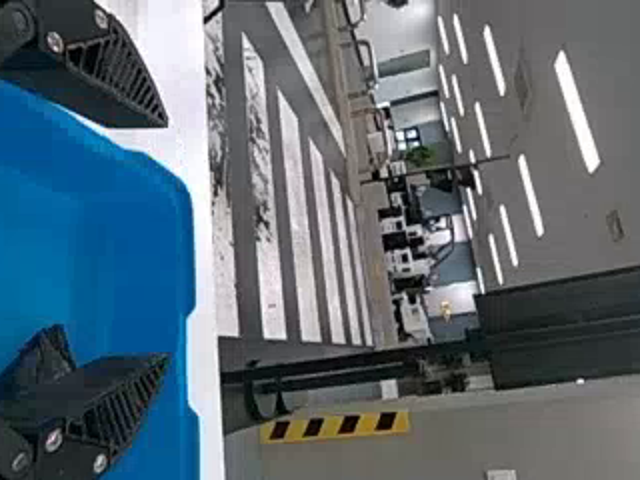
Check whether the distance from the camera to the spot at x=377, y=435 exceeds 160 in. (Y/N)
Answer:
N
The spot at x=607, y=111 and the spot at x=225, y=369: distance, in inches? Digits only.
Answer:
145.9
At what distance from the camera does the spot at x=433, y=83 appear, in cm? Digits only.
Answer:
792.7
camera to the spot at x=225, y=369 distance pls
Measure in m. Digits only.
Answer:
2.104
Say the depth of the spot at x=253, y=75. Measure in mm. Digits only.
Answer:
3286
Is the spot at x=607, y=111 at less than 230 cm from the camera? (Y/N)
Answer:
N
